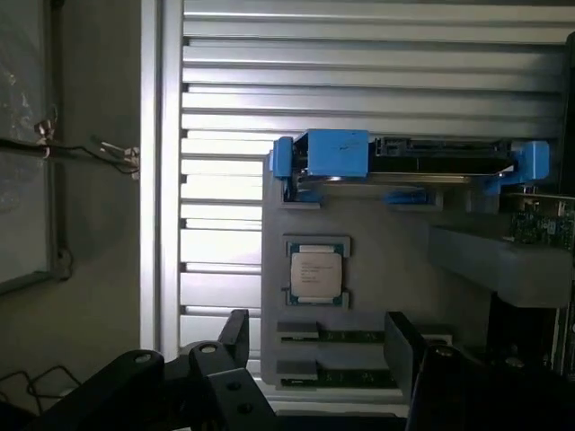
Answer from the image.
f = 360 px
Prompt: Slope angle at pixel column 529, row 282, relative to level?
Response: 11°.

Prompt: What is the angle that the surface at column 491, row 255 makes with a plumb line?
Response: 8°.

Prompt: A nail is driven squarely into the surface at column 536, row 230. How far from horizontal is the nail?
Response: 7°.

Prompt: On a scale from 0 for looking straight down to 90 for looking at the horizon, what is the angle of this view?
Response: 3°.

